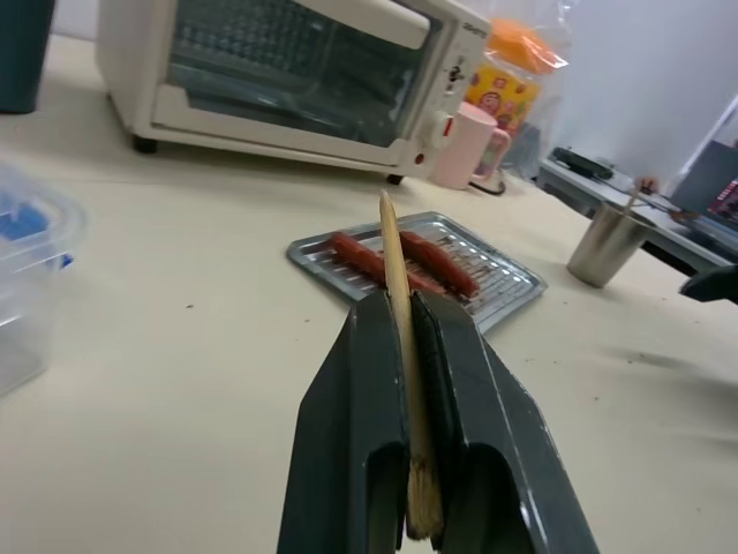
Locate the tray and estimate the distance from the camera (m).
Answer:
[509,277], 0.421 m

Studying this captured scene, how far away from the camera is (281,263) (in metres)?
0.30

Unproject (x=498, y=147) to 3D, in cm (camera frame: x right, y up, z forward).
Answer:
(18.7, 18.7, 62.3)

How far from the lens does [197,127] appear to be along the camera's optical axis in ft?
1.15

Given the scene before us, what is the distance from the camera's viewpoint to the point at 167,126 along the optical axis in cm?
34.5

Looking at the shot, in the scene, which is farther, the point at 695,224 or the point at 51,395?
the point at 695,224

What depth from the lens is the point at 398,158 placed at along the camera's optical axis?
0.48 meters

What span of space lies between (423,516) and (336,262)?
0.27 m

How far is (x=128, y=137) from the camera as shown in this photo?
1.234ft

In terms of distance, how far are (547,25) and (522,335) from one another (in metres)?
0.55

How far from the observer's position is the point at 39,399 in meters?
0.16

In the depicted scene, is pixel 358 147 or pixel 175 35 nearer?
pixel 175 35

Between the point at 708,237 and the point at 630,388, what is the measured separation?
0.96m

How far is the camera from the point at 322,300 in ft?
0.91

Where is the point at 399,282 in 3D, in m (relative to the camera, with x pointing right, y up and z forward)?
(0.008, 0.000, 0.100)

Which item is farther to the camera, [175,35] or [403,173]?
[403,173]

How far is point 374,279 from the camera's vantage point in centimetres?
32.4

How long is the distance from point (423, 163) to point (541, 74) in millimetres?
290
